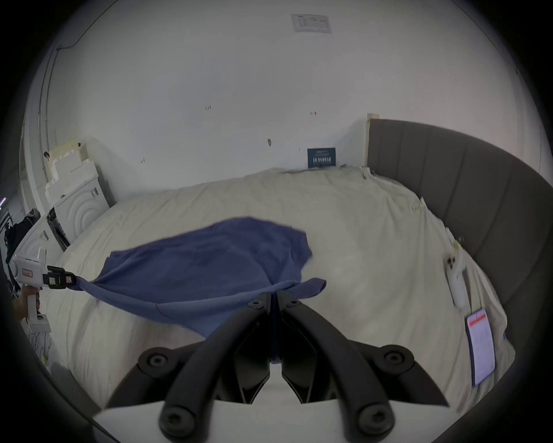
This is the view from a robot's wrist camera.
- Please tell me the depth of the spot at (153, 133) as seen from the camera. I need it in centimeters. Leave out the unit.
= 81.8
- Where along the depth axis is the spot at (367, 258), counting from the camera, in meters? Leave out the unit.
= 0.315
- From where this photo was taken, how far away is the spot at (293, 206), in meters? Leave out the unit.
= 0.534
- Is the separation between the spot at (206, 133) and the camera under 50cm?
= No
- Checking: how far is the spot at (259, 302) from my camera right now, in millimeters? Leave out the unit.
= 90
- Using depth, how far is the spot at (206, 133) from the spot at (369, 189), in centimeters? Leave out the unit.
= 94.2
